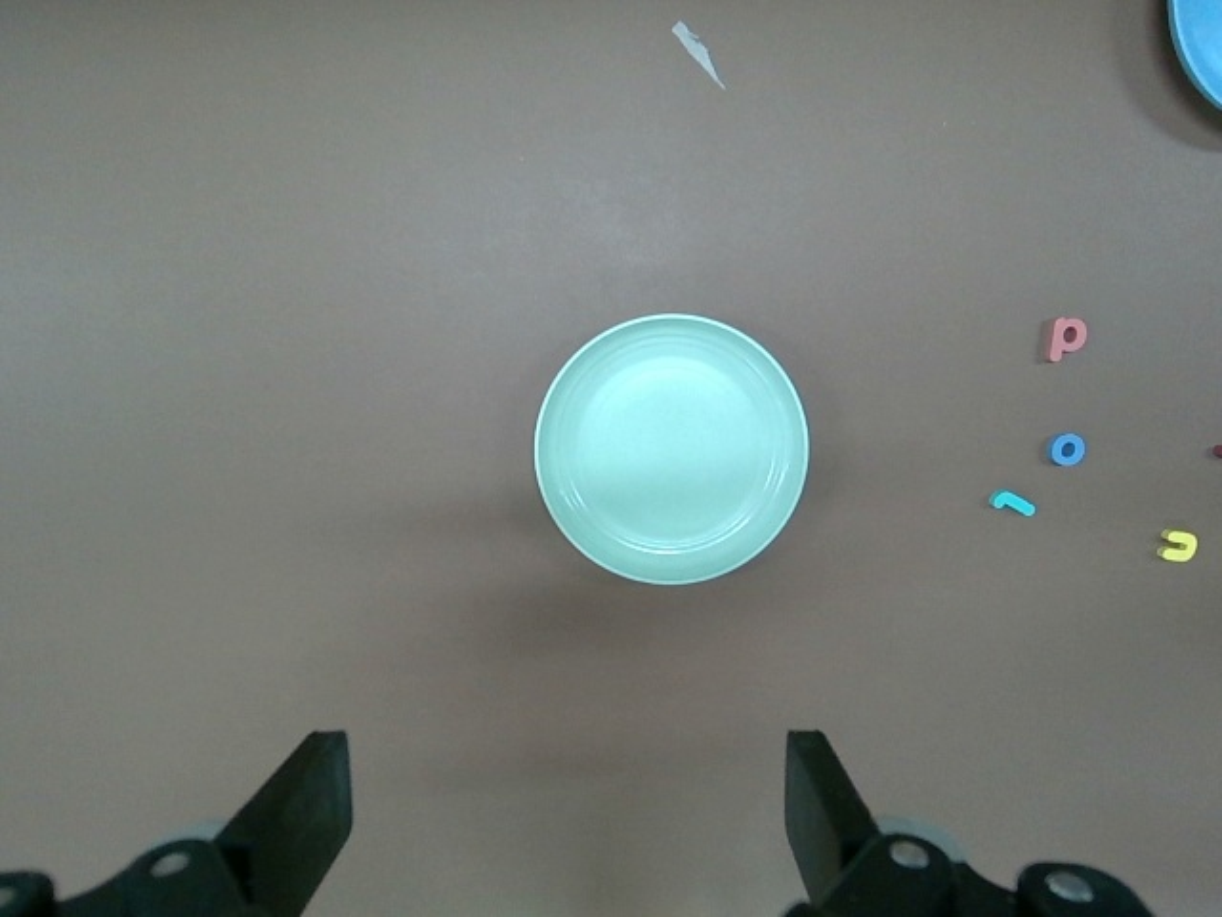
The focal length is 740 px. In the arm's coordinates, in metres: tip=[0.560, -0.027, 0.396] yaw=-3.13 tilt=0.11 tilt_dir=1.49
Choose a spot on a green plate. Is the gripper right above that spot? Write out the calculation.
Green plate: at (673, 447)
Spot straight below the gripper: (608, 446)
Error right in the picture ≈ 0.049 m
Error up in the picture ≈ -0.003 m
Picture right, in the arm's axes = (cos(yaw), sin(yaw)) = (cos(-3.13), sin(-3.13)) = (-1.000, -0.012)
Picture up, in the arm's axes = (-sin(yaw), cos(yaw)) = (0.012, -1.000)
Move = error right × picture right + error up × picture up = 0.049 × (-1.000, -0.012) + (-0.003) × (0.012, -1.000) = (-0.049, 0.002) m
Target = tip + move = (0.560, -0.027) + (-0.049, 0.002) = (0.511, -0.025) m
Distance to move = √((-0.049)² + 0.002²) = 0.049 m
Lined up (within 0.02 m)? 0.049 ≥ 0.02, so no
